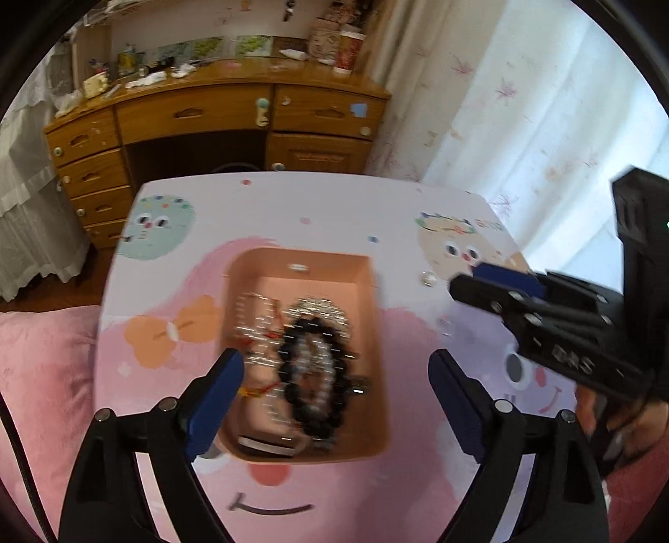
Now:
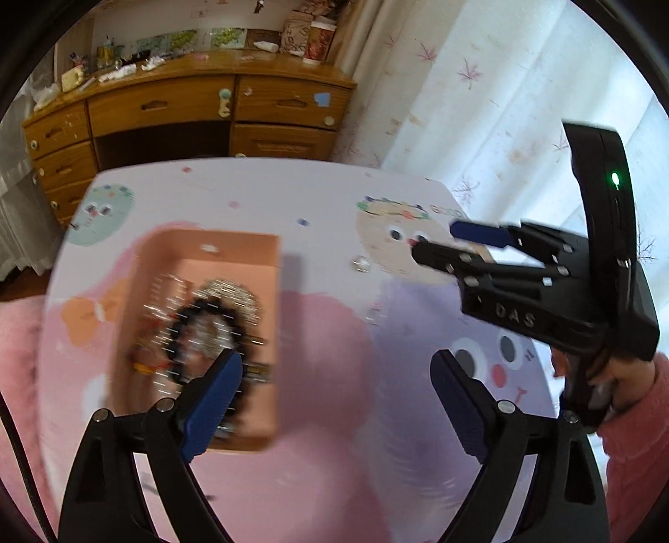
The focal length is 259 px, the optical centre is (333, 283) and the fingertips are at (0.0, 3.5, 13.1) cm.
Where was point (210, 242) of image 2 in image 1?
[298, 261]
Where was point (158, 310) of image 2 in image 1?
[250, 330]
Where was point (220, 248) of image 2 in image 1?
[309, 267]
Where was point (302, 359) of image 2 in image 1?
[391, 370]
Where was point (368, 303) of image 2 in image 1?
[438, 315]
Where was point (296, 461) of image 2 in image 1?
[389, 464]
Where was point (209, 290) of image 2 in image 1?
[301, 308]
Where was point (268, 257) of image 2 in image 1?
[354, 276]
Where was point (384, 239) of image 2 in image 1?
[443, 254]
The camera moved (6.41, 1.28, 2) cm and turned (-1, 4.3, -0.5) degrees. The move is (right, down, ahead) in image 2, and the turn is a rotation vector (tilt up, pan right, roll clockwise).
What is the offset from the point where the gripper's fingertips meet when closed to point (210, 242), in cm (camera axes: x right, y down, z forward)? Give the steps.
Same point in image 1: (298, 261)
Lens distortion: too large to triangulate
Depth by eye ≈ 21.8 cm
Right of the camera ≈ -11.4 cm
Down from the camera ≈ -3.8 cm
Offset = (right, down, depth) − fingertips = (-11.4, -3.8, 21.8) − (0.0, 3.5, 13.1) = (-11.4, -7.3, 8.7) cm
Between the fingers? no
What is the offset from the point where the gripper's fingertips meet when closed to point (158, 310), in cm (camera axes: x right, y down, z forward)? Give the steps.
Same point in image 1: (250, 330)
Lens distortion: too large to triangulate
Depth by eye ≈ 18.9 cm
Right of the camera ≈ -15.5 cm
Down from the camera ≈ 2.4 cm
Offset = (right, down, depth) − fingertips = (-15.5, 2.4, 18.9) − (0.0, 3.5, 13.1) = (-15.5, -1.1, 5.8) cm
Between the fingers? no
